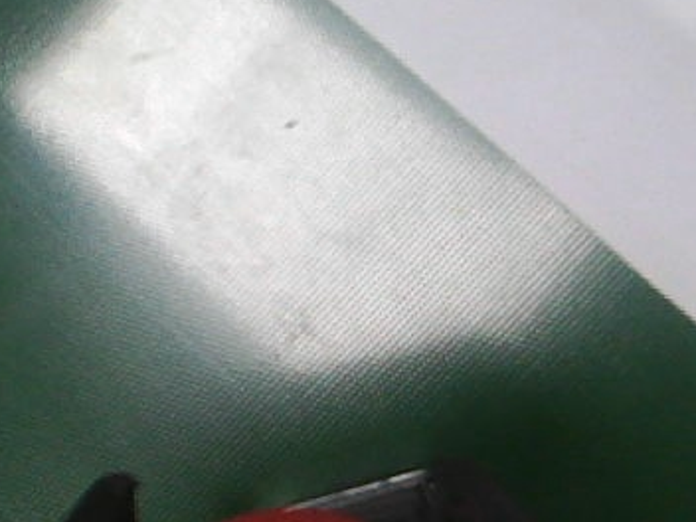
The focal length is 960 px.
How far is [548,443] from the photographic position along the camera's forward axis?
164 millimetres

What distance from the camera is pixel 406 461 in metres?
0.165

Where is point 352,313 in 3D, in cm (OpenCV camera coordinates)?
(0.1, 0.9, 16.8)

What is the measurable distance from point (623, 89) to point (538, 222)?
0.090 metres

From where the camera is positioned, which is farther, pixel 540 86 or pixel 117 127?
pixel 540 86

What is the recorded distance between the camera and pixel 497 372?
0.166 meters

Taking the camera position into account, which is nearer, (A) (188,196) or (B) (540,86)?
(A) (188,196)

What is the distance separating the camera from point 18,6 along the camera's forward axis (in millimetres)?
176

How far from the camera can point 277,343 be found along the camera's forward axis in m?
0.168

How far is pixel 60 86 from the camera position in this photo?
17.4cm

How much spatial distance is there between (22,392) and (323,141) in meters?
0.069

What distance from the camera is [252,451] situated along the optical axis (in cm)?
16.6

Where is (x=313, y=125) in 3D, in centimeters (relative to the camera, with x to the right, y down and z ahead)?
(-0.6, -2.4, 17.2)

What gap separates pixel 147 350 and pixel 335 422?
1.39 inches

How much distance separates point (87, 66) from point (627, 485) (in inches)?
4.68

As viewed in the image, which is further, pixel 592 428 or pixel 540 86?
pixel 540 86

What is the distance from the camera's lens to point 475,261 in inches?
6.64

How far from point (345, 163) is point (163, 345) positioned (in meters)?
0.045

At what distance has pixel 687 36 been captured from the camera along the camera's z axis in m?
0.247

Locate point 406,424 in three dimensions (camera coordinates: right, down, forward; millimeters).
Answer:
(10, 28, 166)

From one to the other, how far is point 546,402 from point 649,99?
0.109 metres
